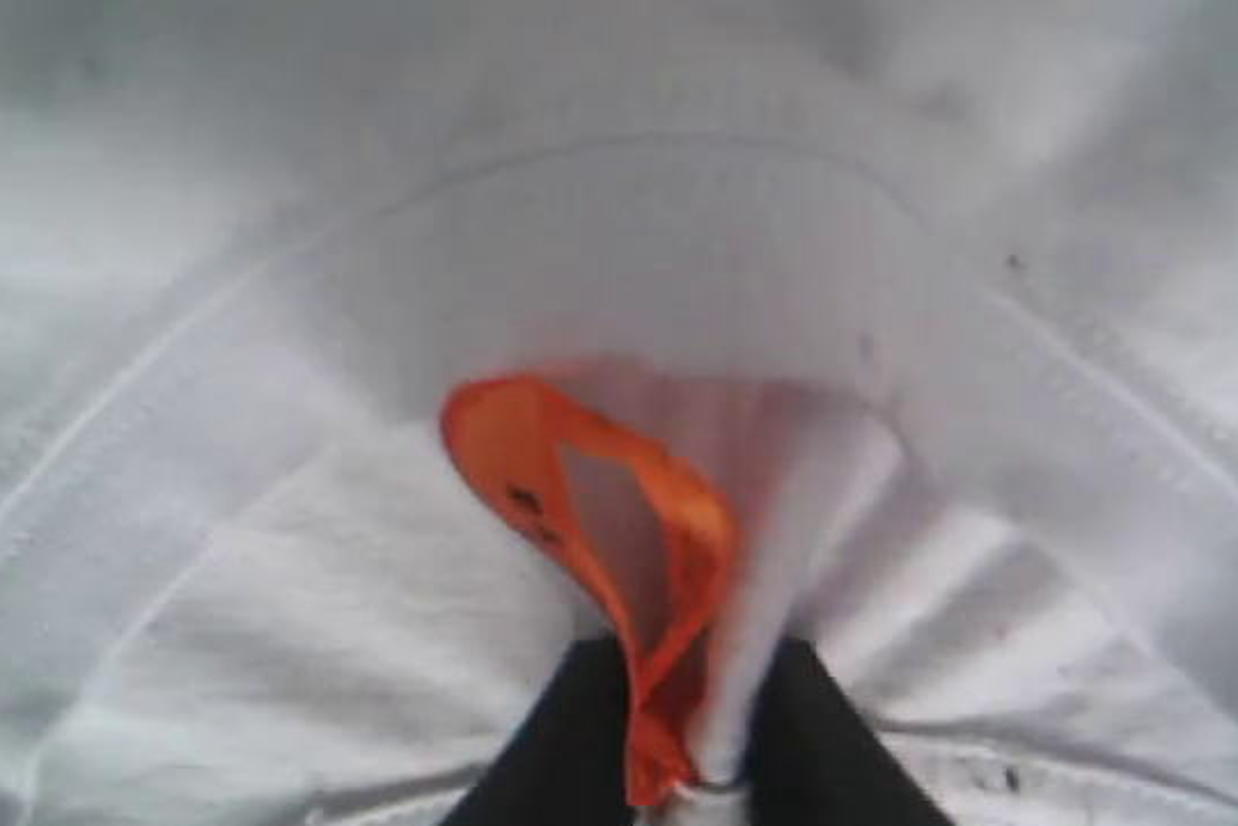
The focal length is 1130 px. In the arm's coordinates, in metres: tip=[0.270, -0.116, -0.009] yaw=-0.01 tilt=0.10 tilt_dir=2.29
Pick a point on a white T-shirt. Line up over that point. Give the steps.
White T-shirt: pixel (993, 232)
Going straight down, the gripper lands at: (681, 712)
Gap right in the image ~ 0.029 m
Gap up in the image ~ 0.050 m
Image right, in the arm's axes = (cos(yaw), sin(yaw)) = (cos(-0.01), sin(-0.01)) = (1.000, -0.010)
Image up, in the arm's axes = (-sin(yaw), cos(yaw)) = (0.010, 1.000)
Move = gap right * image right + gap up * image up = 0.029 * (1.000, -0.010) + 0.050 * (0.010, 1.000) = (0.030, 0.050) m
Target = tip + move = (0.270, -0.116) + (0.030, 0.050) = (0.300, -0.066) m
Length of the move = sqrt(0.030**2 + 0.050**2) = 0.058 m
Lined up before the move (within 0.02 m)? 0.058 >= 0.02, so no
